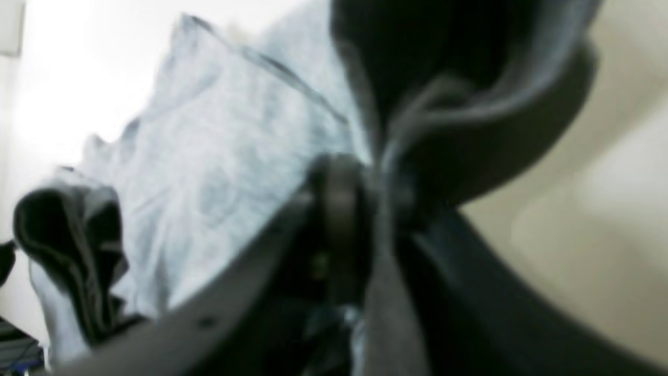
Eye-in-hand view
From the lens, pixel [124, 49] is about 31.7 cm away.
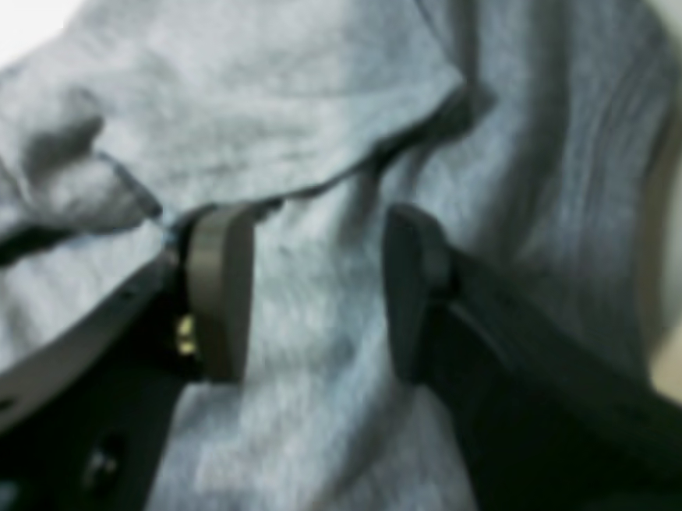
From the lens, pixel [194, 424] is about 17.0 cm away.
